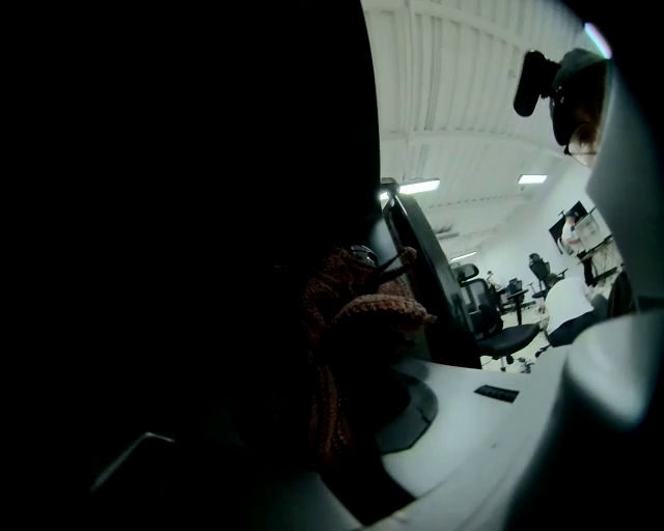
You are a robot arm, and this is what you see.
range to pixel (465, 278) = 1.28 metres.
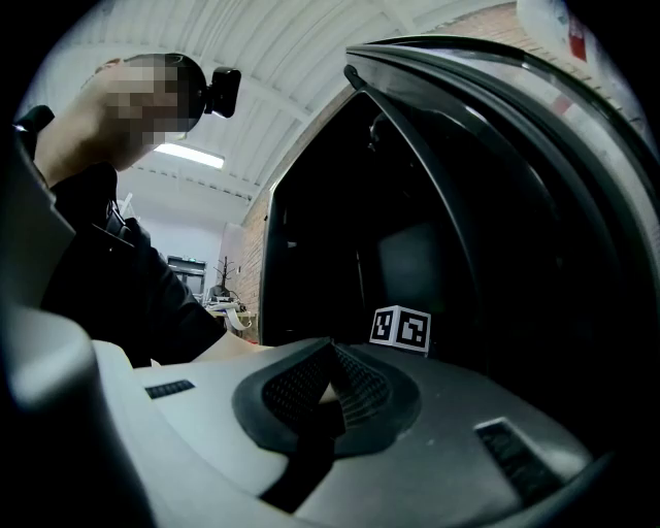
range to pixel (211, 173) = 1.92 metres.
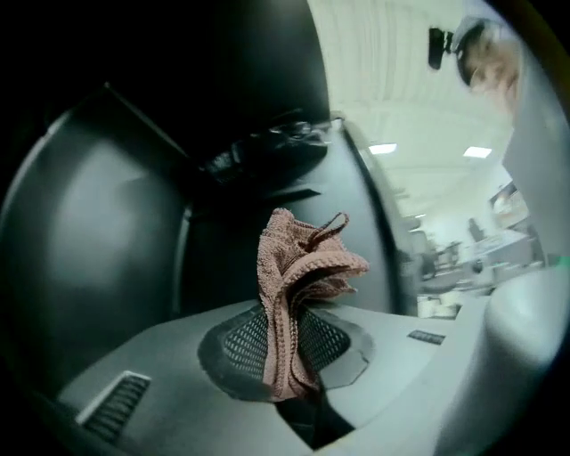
range to pixel (377, 184) = 0.17 metres.
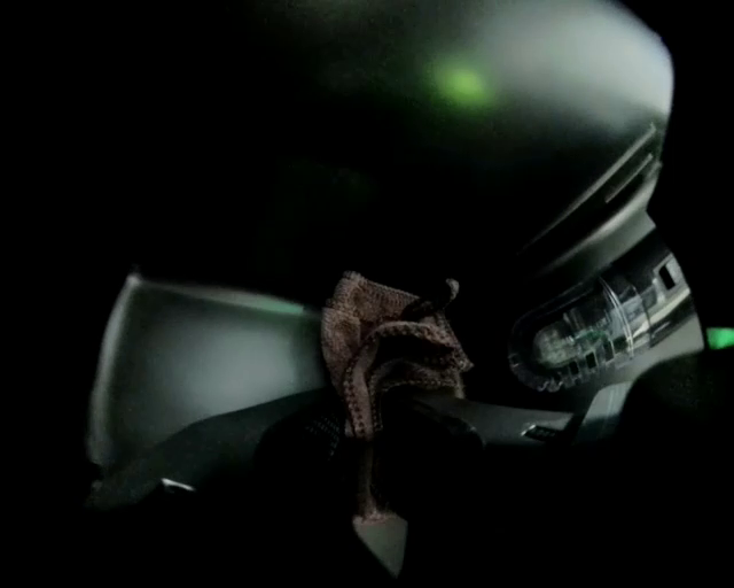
range to pixel (368, 432) = 0.08 metres.
